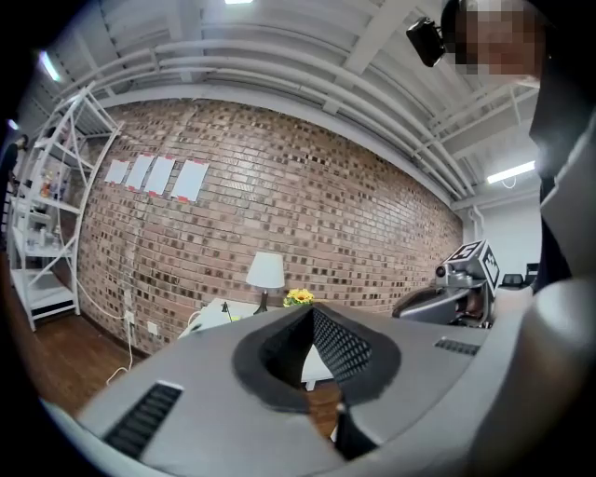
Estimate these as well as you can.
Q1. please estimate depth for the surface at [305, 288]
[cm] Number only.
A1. 97.6

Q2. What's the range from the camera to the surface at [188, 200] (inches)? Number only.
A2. 30.6

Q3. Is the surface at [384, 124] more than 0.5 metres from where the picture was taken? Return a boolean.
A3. True

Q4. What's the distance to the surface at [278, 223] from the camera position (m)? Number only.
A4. 0.966

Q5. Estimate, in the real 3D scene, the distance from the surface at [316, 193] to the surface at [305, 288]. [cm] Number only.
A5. 72.8

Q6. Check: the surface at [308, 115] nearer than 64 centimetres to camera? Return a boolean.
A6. False

